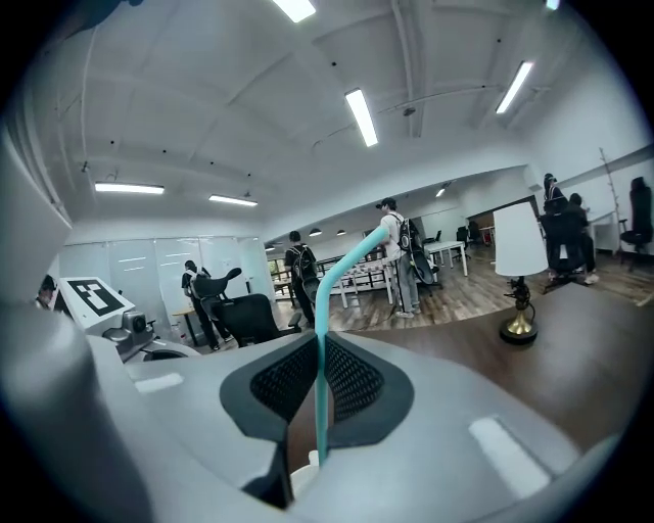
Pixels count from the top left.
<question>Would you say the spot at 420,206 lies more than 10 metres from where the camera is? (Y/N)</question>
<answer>N</answer>
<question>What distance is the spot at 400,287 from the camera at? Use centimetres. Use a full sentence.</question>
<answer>The spot at 400,287 sits 192.0 centimetres from the camera.</answer>
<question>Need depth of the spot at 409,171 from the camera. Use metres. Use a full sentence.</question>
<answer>From the lens, the spot at 409,171 is about 2.991 metres away.</answer>
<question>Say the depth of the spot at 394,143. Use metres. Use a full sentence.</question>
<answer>In camera coordinates, the spot at 394,143 has a depth of 2.957 metres.</answer>
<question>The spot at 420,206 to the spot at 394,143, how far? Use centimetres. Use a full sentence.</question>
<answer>The spot at 420,206 and the spot at 394,143 sit about 253.8 centimetres from each other.</answer>
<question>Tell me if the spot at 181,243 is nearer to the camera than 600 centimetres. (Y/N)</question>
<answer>Y</answer>
